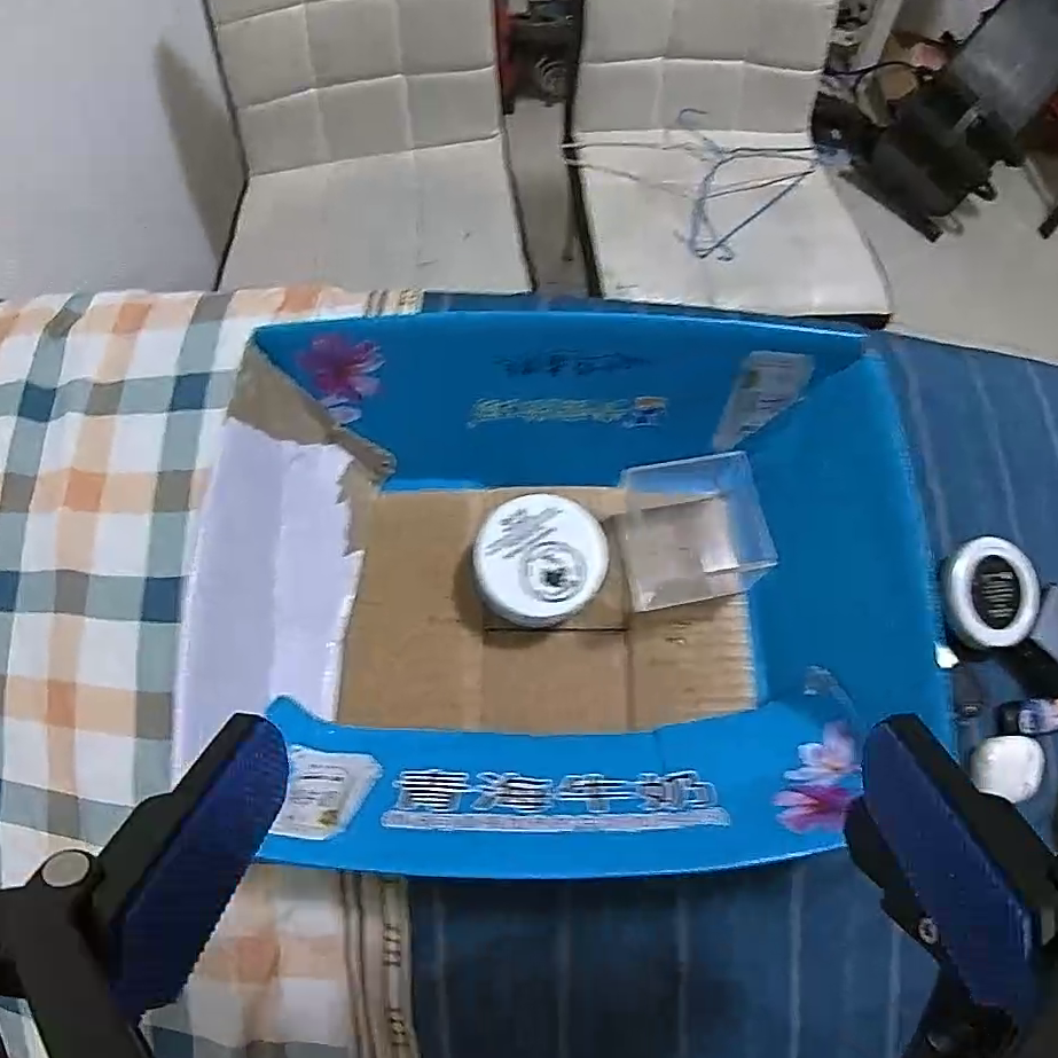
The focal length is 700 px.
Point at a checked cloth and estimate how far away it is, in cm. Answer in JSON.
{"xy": [26, 537], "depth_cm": 37.7}
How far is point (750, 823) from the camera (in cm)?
27.8
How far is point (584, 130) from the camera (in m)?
0.937
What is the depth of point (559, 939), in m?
0.326
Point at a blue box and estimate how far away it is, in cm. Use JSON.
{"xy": [555, 799], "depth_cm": 30.3}
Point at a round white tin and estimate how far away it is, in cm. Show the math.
Location: (543, 559)
Opposite edges: (473, 577), (608, 544)
Size in the image = √((608 − 473)² + (577 − 544)²) = 139 px
Real size ≈ 7.2 cm
Distance from the camera = focal length × real size / size in the image = 700 × 7.2 / 139 = 36.3 cm
